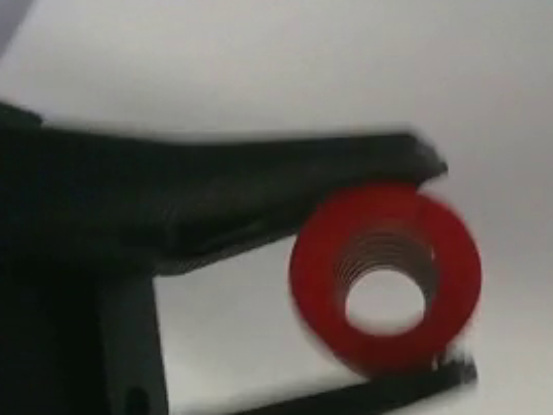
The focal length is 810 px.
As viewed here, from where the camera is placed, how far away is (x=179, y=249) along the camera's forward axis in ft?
0.415

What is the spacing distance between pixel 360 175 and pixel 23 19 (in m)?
0.664

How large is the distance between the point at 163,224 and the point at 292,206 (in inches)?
0.73

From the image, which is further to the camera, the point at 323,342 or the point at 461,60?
the point at 461,60

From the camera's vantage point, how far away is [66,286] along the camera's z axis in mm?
153

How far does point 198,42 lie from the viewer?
20.73 inches

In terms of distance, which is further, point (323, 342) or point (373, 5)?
point (373, 5)

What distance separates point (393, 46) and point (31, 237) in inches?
12.92

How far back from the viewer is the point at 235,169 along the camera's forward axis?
119 millimetres

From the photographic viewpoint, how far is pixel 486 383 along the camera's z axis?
31.7 cm

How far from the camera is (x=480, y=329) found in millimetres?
328

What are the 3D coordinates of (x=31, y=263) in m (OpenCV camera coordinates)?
(-0.035, 0.008, 0.126)

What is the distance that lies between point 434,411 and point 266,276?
122 millimetres

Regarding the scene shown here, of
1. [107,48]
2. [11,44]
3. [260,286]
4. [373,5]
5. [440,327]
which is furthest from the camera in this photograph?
[11,44]

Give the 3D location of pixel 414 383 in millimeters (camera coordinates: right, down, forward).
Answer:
(20, 26, 117)

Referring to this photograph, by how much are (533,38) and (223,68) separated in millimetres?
202

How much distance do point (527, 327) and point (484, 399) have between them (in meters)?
0.034

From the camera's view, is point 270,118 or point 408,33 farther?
point 270,118

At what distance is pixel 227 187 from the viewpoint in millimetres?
118

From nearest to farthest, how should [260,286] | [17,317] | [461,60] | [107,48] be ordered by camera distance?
[17,317] < [461,60] < [260,286] < [107,48]

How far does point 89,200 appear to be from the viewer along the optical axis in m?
0.119

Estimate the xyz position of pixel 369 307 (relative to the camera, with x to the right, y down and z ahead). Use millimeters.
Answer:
(42, 45, 365)

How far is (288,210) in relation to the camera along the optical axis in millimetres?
120
